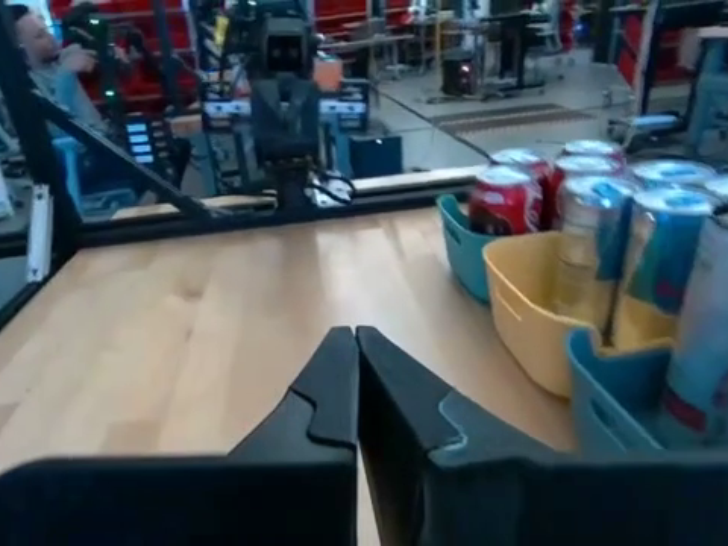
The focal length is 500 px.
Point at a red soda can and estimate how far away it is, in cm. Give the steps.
Location: (504, 199)
Edges: (469, 200), (542, 200)
Apparent size = 542 - 469 = 73 px
Real size: about 6.6 cm
Depth = focal length * real size / apparent size = 500 * 6.6 / 73 = 45.2 cm
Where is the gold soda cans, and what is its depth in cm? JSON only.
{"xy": [592, 228], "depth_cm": 37.7}
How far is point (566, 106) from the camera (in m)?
4.64
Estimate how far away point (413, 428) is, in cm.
6.5
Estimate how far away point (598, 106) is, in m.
4.43
